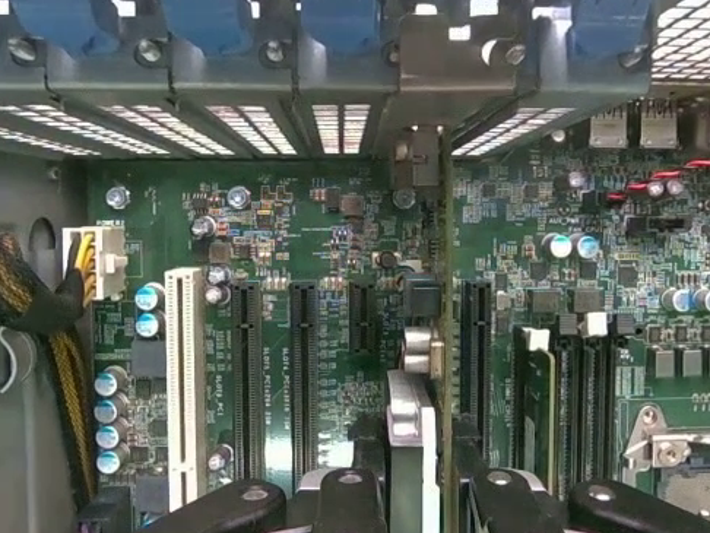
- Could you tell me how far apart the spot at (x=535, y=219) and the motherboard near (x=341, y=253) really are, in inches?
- 2.8 inches
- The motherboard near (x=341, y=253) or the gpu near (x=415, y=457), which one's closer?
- the gpu
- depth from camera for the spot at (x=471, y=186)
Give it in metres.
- 0.206 metres
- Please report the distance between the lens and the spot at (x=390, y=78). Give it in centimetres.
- 9.7 centimetres
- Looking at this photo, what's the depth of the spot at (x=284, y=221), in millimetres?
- 206 millimetres
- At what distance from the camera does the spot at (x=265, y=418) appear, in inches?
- 8.3 inches
